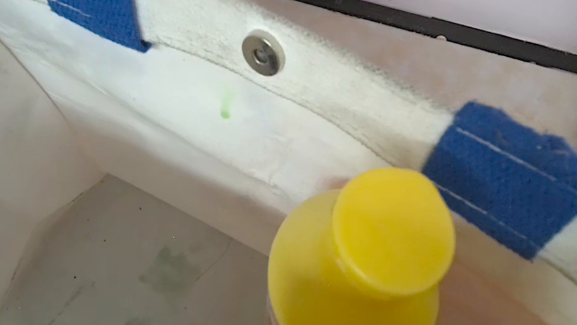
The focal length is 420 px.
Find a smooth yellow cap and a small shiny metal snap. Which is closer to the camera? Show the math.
Smooth yellow cap: pixel (393, 226), depth ≈ 9.9 cm
Small shiny metal snap: pixel (263, 52), depth ≈ 13.4 cm
Depths: 9.9 < 13.4
Answer: smooth yellow cap
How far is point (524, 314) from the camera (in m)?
0.132
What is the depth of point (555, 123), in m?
0.385
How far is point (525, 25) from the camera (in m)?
0.449
